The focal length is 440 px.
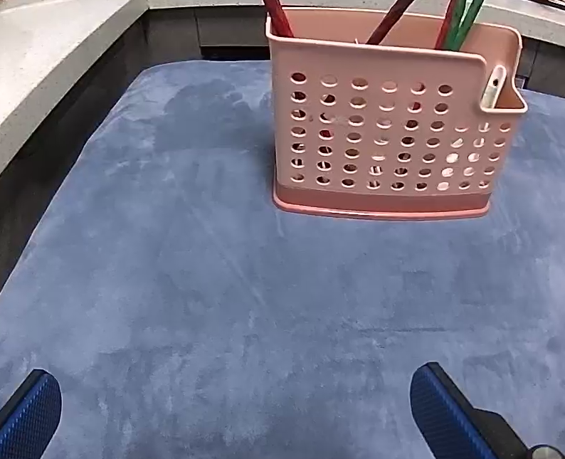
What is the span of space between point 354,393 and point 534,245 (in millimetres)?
201

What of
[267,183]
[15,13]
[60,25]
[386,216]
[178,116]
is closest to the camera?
[386,216]

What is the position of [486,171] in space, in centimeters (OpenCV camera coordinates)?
(16.0, -4.5, 31.4)

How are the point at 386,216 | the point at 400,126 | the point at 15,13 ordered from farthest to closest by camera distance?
1. the point at 15,13
2. the point at 386,216
3. the point at 400,126

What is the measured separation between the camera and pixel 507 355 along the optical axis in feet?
0.85

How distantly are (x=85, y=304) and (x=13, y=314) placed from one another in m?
0.06

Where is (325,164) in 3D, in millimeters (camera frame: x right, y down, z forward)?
(31, -47, 314)

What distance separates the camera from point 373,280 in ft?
0.99

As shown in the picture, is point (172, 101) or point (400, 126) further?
point (172, 101)

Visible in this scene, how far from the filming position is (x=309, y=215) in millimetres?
342

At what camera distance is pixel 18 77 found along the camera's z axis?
0.41m

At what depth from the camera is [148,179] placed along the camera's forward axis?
371mm

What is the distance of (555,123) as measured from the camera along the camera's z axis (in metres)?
0.44

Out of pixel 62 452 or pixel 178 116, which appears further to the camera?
pixel 178 116

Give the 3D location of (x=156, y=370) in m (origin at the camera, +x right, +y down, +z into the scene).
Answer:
(-0.078, 0.089, 0.256)

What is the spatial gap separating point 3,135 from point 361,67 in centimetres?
32.6

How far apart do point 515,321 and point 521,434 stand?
0.272ft

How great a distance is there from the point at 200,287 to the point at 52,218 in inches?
6.13

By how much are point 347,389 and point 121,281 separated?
0.17 metres

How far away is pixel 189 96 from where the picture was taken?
46.1cm

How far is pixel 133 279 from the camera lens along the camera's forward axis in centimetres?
30.2

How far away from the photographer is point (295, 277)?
30.4 cm
